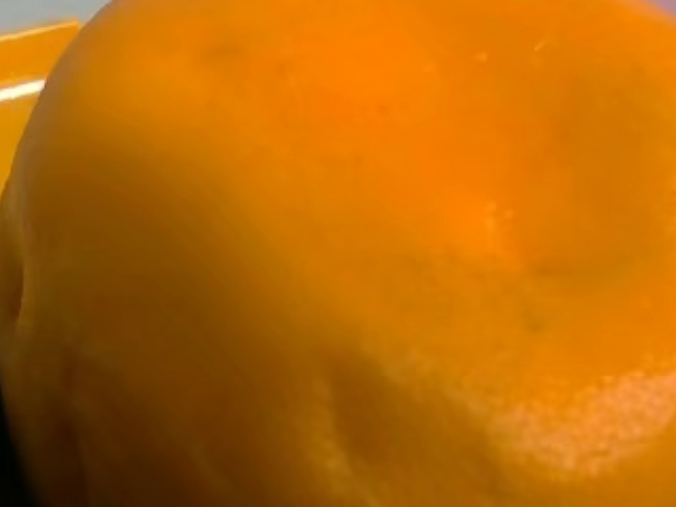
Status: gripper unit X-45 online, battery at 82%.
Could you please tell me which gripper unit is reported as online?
Unit X-45

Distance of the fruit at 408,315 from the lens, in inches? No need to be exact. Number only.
2

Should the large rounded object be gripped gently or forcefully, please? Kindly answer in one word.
Gently

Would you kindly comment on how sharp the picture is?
The picture is rather soft and blurry, with little fine detail.

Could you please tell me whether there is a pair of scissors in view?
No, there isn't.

